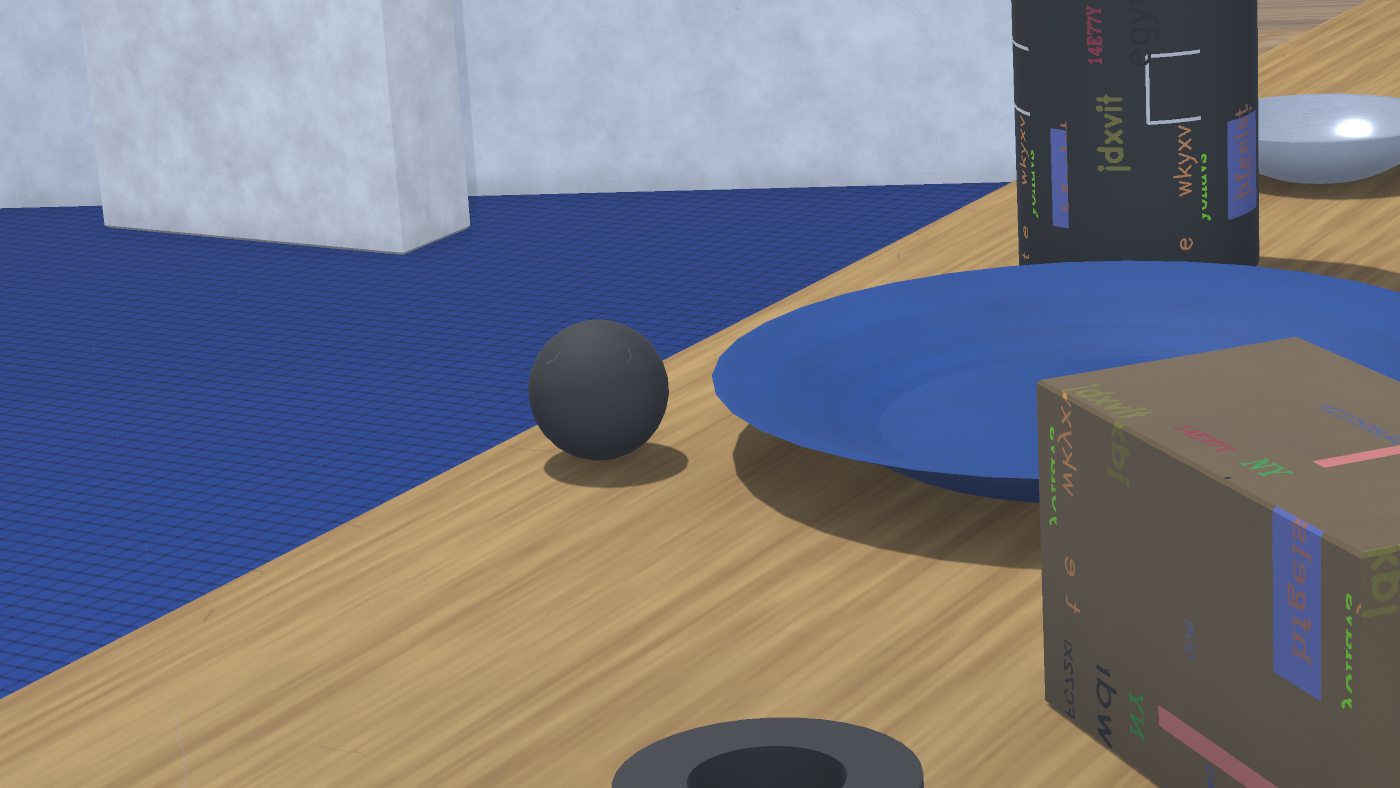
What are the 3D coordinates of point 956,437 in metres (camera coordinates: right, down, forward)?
(0.072, 0.012, 0.875)

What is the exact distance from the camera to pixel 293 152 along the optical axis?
3.892 meters

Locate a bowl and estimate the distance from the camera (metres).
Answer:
(1328, 126), 1.207 metres

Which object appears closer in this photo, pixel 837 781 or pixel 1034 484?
pixel 837 781

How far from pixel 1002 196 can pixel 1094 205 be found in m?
0.170

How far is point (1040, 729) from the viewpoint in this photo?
2.240 feet

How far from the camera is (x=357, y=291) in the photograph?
12.109 feet

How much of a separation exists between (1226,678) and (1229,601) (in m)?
0.017

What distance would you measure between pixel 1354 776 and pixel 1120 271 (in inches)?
16.48

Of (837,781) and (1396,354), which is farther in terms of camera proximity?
(1396,354)

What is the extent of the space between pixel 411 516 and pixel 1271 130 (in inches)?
19.10

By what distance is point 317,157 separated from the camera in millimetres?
3874

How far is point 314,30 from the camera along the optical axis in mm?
3821

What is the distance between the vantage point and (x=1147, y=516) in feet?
2.083

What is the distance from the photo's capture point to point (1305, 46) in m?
1.419

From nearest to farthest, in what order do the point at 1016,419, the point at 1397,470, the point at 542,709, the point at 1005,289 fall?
the point at 1397,470 → the point at 542,709 → the point at 1016,419 → the point at 1005,289

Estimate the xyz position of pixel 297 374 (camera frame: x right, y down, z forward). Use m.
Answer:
(-0.434, -0.021, 3.360)

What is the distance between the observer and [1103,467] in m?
0.651
